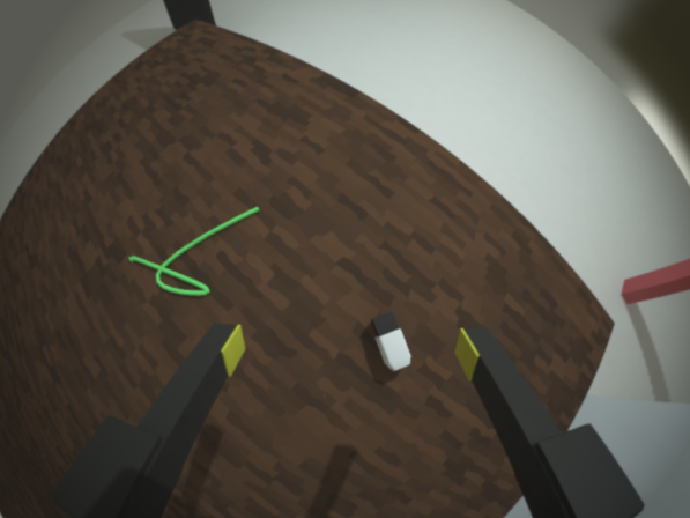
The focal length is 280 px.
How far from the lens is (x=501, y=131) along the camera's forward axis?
132.5cm

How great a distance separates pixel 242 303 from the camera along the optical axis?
0.217 m

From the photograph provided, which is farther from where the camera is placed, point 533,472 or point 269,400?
point 269,400

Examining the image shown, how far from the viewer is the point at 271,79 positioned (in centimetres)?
28.7

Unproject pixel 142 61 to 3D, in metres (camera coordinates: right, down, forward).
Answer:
(-0.358, -0.344, 0.307)

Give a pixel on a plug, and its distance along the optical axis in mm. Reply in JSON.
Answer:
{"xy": [391, 341], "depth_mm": 196}

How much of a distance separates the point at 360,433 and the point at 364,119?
300mm

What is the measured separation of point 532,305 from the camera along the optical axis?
0.227 meters

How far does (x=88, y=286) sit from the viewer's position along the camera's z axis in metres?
0.210

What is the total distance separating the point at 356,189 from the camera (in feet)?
0.816

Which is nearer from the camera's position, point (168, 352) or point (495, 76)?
point (168, 352)

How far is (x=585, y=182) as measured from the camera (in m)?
1.292

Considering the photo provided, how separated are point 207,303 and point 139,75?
411mm

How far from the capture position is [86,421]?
0.170 m

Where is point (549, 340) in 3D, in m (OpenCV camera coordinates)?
(0.206, 0.082, 0.218)

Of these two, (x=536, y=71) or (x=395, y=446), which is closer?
(x=395, y=446)

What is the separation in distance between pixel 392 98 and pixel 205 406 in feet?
5.192

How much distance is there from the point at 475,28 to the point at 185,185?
111.26 inches
